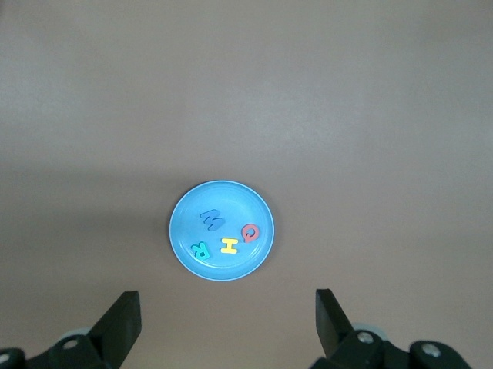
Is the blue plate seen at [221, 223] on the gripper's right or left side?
left
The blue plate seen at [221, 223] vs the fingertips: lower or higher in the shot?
higher
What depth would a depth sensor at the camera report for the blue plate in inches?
22.8
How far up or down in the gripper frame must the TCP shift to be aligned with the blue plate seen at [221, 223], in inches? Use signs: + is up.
-2.4
